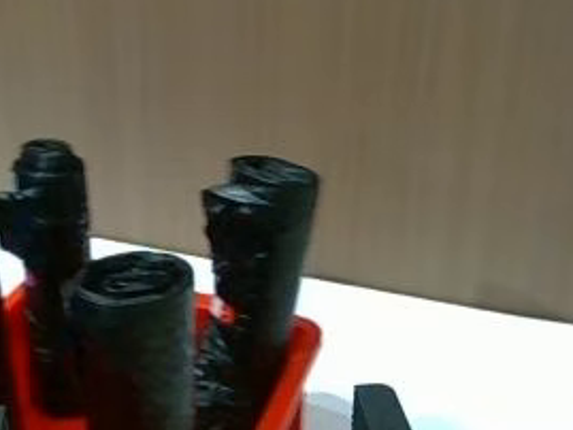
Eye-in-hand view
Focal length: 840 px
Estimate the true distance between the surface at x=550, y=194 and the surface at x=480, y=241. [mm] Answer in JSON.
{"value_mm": 57}
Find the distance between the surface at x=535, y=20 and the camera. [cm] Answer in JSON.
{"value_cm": 53}
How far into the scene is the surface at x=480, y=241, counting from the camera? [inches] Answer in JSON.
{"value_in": 24}
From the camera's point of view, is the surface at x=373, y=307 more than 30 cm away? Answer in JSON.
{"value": true}
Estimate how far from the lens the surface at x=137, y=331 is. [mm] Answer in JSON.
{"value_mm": 305}
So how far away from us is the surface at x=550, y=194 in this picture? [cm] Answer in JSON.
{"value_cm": 57}
